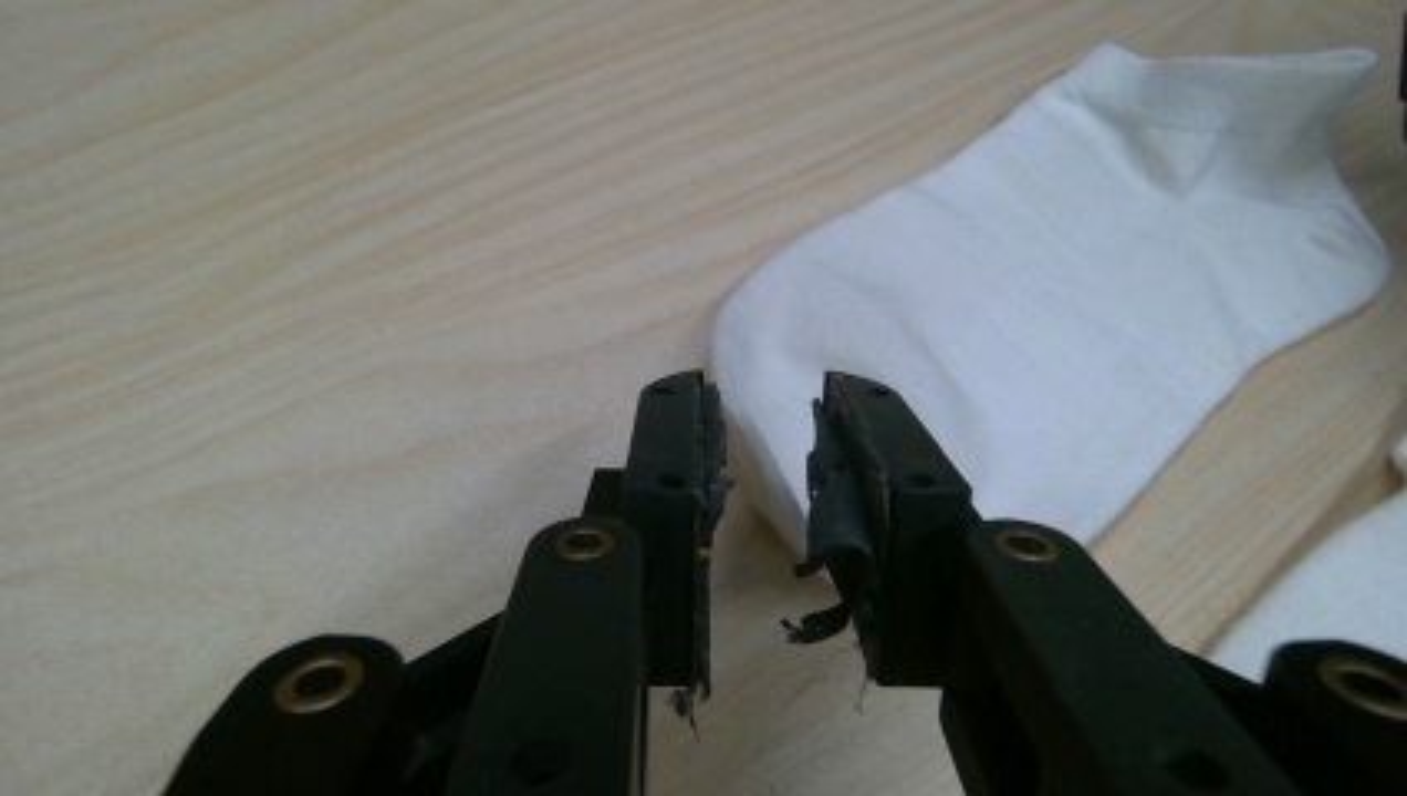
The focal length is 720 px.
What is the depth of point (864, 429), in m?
0.09
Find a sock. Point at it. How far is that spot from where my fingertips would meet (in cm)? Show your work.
Where the fingertips would meet: pixel (765, 446), depth ≈ 11.4 cm
Sock: pixel (1076, 316), depth ≈ 15.6 cm
Forward = object depth − fingertip depth = 15.6 − 11.4 = 4.2 cm
Right of the fingertips ≈ 7.1 cm
Down from the fingertips ≈ -2.5 cm
Distance = √(forward² + right² + down²) = √(4.2² + 7.1² + (-2.5)²) = 8.6 cm
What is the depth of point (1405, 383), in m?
0.16
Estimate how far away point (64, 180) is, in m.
0.14
